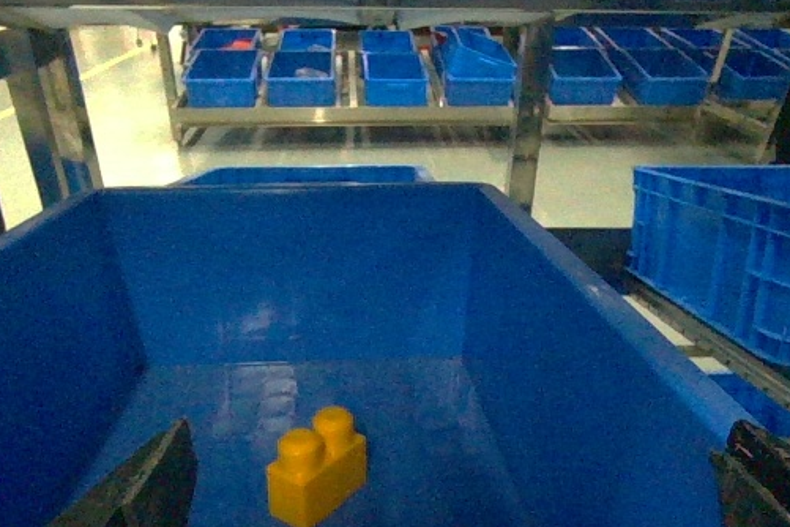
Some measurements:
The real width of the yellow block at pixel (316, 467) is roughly 7.4 cm.
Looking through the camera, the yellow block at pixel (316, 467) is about 38.8 cm away.
